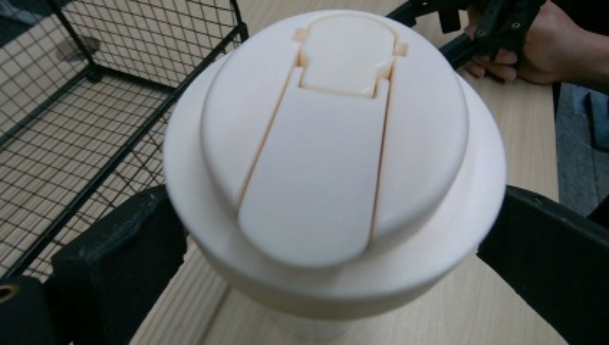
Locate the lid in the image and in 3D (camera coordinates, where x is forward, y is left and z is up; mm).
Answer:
(333, 144), at (58, -5, 5)

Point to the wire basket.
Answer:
[92, 122]

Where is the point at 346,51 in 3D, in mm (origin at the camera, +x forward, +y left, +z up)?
(70, -10, 28)

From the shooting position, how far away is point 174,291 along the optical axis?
0.720ft

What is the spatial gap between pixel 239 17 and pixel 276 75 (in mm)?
178

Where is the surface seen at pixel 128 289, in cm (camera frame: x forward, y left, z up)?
(6.3, 3.6, -2.4)

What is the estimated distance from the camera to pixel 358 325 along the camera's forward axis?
206 mm

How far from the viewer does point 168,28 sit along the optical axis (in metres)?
0.393

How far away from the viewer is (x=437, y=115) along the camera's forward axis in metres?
0.061

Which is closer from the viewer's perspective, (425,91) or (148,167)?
(425,91)

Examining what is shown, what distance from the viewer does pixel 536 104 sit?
31.0cm

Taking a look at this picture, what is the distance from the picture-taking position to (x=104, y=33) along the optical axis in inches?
15.22

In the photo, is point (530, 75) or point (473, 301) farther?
point (530, 75)

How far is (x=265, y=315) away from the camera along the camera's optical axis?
0.211 meters

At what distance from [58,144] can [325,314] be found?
33.0 centimetres

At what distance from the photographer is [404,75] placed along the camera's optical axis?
6.7 centimetres

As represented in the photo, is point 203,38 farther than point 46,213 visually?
Yes

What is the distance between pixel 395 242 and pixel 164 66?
14.54 inches

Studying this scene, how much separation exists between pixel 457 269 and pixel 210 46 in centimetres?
34.5
